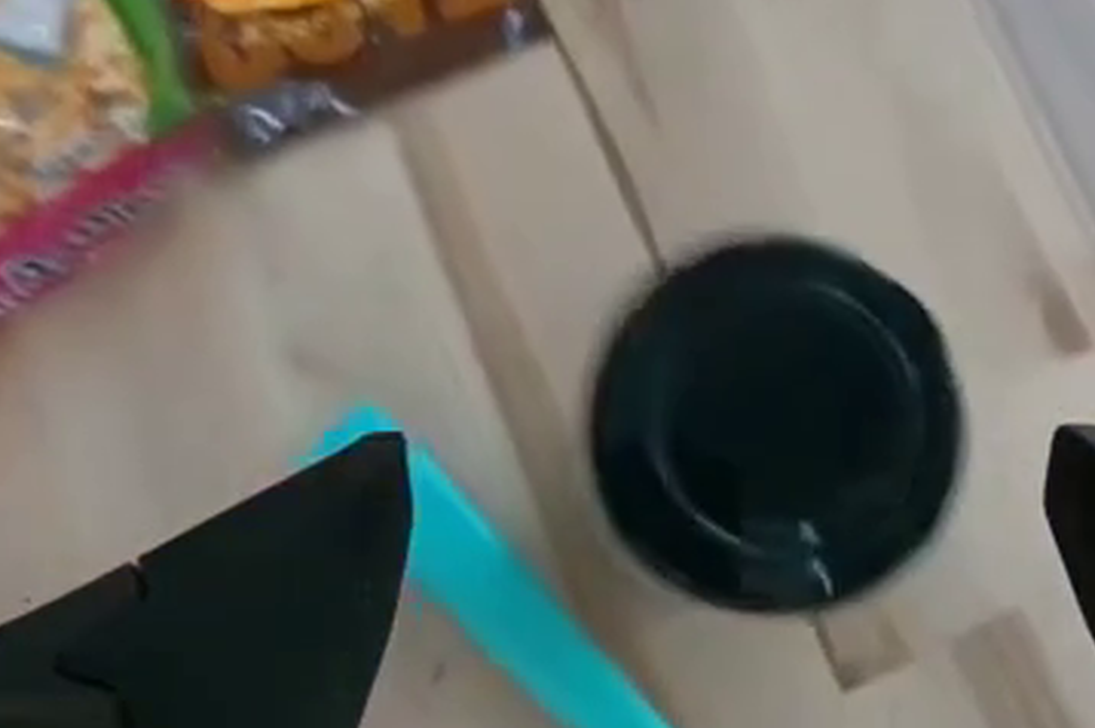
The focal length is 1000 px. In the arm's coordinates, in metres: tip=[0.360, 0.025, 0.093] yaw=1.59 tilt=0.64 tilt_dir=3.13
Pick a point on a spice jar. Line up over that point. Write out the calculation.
Spice jar: at (778, 420)
Where the gripper would land: (753, 490)
Error right in the image ≈ 0.003 m
Error up in the image ≈ 0.008 m
Image right, in the arm's axes = (cos(yaw), sin(yaw)) = (cos(1.59), sin(1.59)) = (-0.019, 1.000)
Image up, in the arm's axes = (-sin(yaw), cos(yaw)) = (-1.000, -0.019)
Move = error right * image right + error up * image up = 0.003 * (-0.019, 1.000) + 0.008 * (-1.000, -0.019) = (-0.008, 0.003) m
New position = tip + move = (0.360, 0.025) + (-0.008, 0.003) = (0.352, 0.028) m
Length of the move = sqrt((-0.008)^2 + 0.003^2) = 0.009 m
Already lined up (within 0.02 m)? 0.009 < 0.02, so yes
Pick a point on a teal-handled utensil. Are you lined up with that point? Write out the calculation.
Teal-handled utensil: at (515, 634)
Where the gripper would land: (753, 490)
Error right in the image ≈ -0.036 m
Error up in the image ≈ -0.018 m
Image right, in the arm's axes = (cos(yaw), sin(yaw)) = (cos(1.59), sin(1.59)) = (-0.019, 1.000)
Image up, in the arm's axes = (-sin(yaw), cos(yaw)) = (-1.000, -0.019)
Move = error right * image right + error up * image up = -0.036 * (-0.019, 1.000) + (-0.018) * (-1.000, -0.019) = (0.019, -0.036) m
New position = tip + move = (0.360, 0.025) + (0.019, -0.036) = (0.379, -0.011) m
Length of the move = sqrt(0.019^2 + (-0.036)^2) = 0.041 m
Lined up (within 0.02 m)? 0.041 >= 0.02, so no
